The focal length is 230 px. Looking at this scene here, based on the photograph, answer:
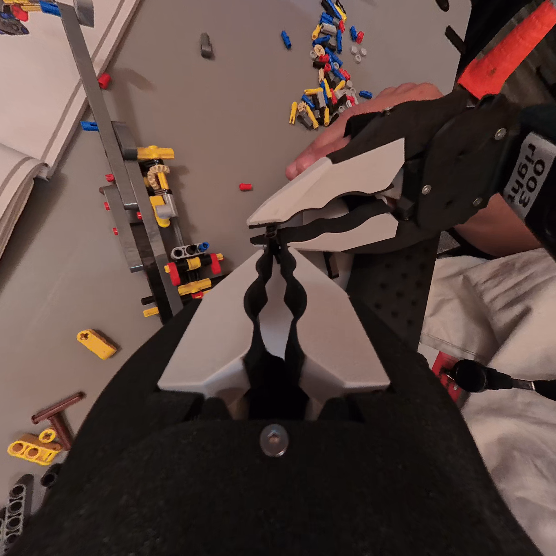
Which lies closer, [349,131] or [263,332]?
[349,131]

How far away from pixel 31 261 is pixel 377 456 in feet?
0.674

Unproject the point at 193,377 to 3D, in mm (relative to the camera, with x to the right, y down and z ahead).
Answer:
(-24, 28, 66)

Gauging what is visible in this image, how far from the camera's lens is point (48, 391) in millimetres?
144

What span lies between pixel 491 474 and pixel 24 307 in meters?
0.389

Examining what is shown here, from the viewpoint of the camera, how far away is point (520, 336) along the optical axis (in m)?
0.222

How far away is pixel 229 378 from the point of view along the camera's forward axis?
0.066 m

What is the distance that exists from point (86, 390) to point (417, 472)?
7.38 inches

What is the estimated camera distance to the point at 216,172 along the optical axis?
0.649 feet

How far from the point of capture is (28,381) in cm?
14.0

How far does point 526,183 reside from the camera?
12.5 cm

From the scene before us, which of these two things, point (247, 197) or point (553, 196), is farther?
point (247, 197)

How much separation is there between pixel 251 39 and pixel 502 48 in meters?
2.160

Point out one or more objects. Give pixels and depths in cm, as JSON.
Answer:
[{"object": "single red pin", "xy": [245, 186], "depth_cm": 20.1}, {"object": "yellow connector", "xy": [96, 344], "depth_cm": 14.8}, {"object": "partly built model", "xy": [141, 210], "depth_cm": 15.4}]

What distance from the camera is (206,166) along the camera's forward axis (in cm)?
19.5

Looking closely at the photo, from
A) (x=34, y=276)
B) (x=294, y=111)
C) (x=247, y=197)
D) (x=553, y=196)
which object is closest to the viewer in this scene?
(x=553, y=196)

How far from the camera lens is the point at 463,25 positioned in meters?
0.379

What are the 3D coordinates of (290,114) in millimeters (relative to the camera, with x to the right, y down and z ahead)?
(12, -162, 232)
